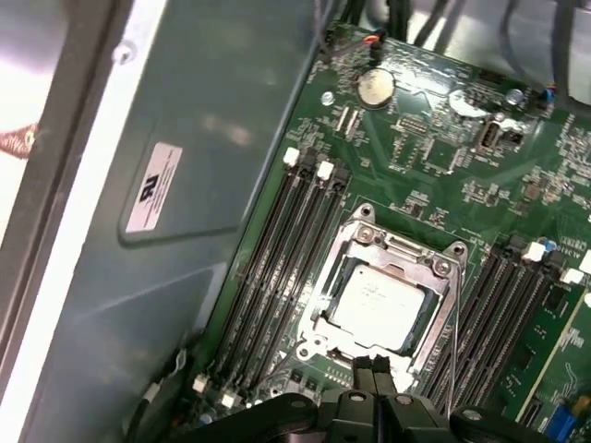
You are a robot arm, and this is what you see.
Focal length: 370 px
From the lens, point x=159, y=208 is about 125 mm away.
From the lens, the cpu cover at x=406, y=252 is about 203 mm away.
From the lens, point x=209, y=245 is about 186 mm away.
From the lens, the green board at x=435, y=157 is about 204 mm away.
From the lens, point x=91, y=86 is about 76 mm away.
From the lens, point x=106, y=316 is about 123 mm away.
